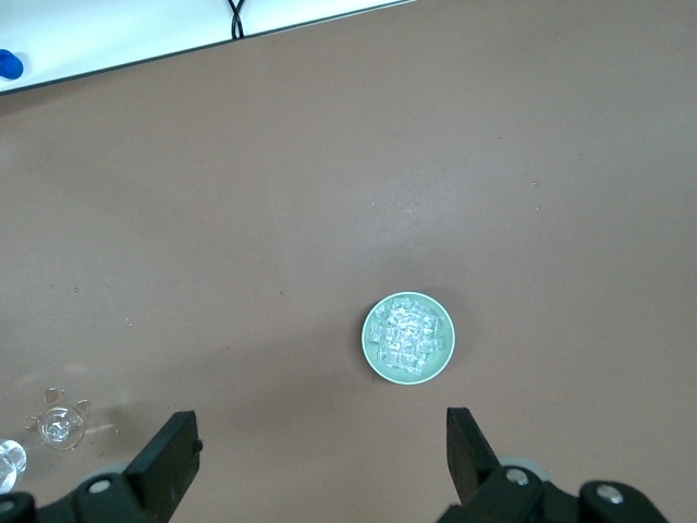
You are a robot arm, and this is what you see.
I want to know how far the spot at (115, 241) is from the camera. I need it in meters. Use a full sentence.
Answer:
The spot at (115, 241) has a depth from the camera of 0.664 m.
Distance of the spot at (477, 342) from the lens, in meters? Use a full sentence.
Answer:
In camera coordinates, the spot at (477, 342) has a depth of 0.660 m.
How far does the camera sit from the spot at (32, 363), in meters? Use a full sentence.
Answer:
The distance between the lens and the spot at (32, 363) is 0.668 m.
I'd like the distance from the camera to the spot at (343, 184). I need it in meters. Use a full sentence.
Answer:
The camera sees the spot at (343, 184) at a depth of 0.659 m.
How far is the spot at (292, 286) from me, looking through this camera, in meters? Use a full sentence.
Answer:
The camera sees the spot at (292, 286) at a depth of 0.662 m.
How far is the spot at (622, 355) from me, looking through this camera, in meters? Use a full sentence.
Answer:
The estimated depth of the spot at (622, 355) from the camera is 0.658 m.
